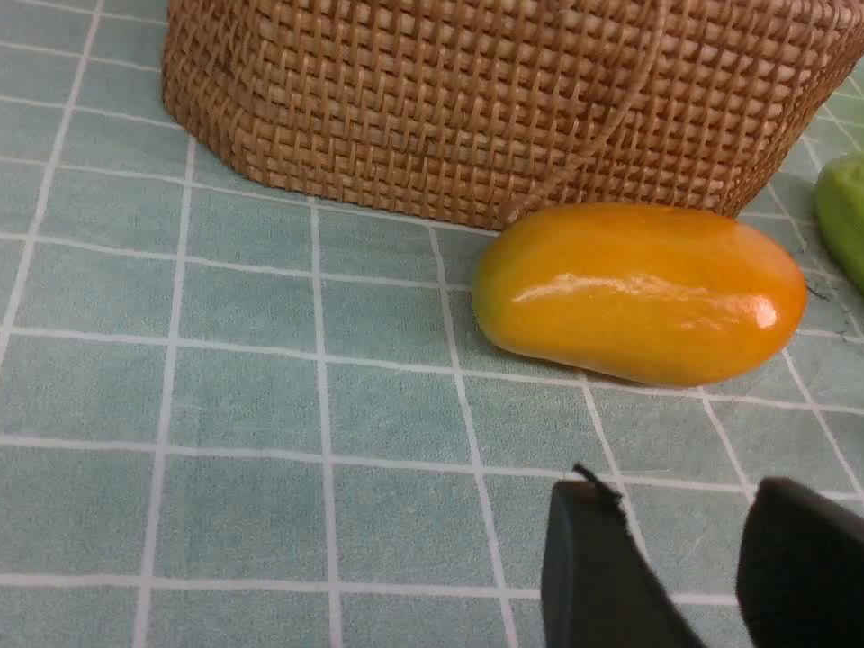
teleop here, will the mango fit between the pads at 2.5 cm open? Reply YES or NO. NO.
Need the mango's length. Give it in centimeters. 11.1
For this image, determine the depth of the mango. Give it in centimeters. 26.0
